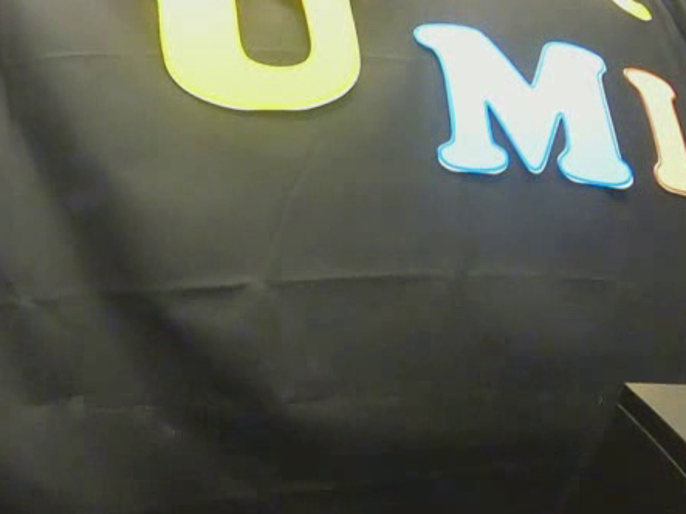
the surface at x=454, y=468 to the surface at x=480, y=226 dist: 18.4 inches
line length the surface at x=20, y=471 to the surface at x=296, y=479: 17.3 inches
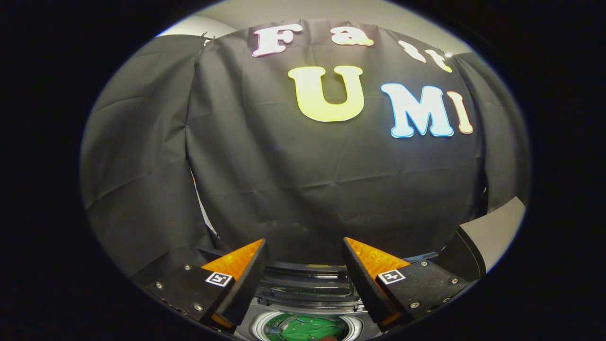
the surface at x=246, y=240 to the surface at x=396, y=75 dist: 45.8 inches
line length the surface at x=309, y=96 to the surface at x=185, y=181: 25.2 inches
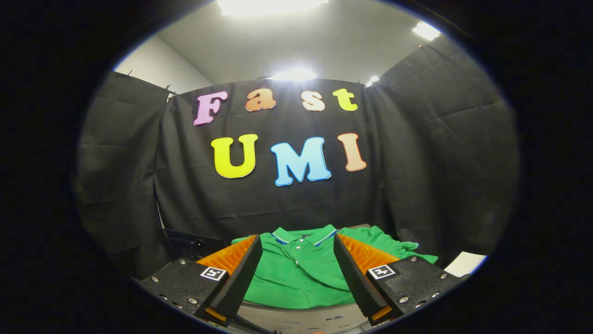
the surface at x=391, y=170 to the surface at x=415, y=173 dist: 7.3 inches
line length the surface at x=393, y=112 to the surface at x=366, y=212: 31.6 inches
